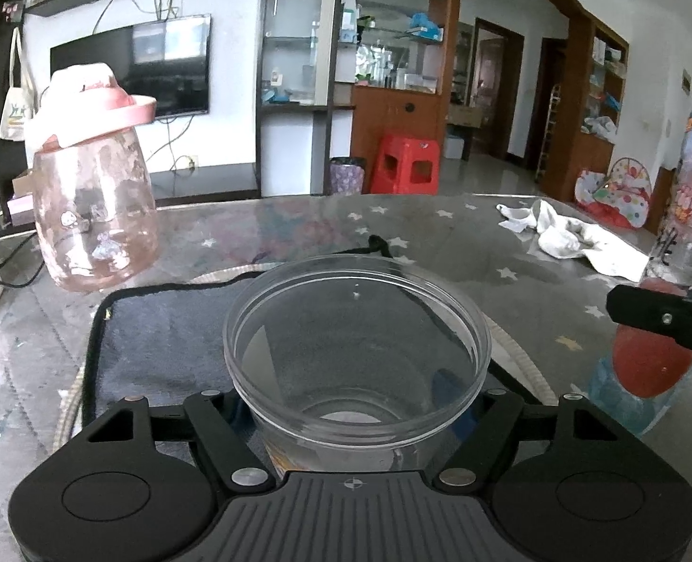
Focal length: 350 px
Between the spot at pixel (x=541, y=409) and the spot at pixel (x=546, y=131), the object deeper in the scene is the spot at pixel (x=546, y=131).
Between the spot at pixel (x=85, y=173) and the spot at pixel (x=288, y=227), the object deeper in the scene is the spot at pixel (x=288, y=227).
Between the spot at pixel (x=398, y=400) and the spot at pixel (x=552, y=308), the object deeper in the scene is the spot at pixel (x=552, y=308).
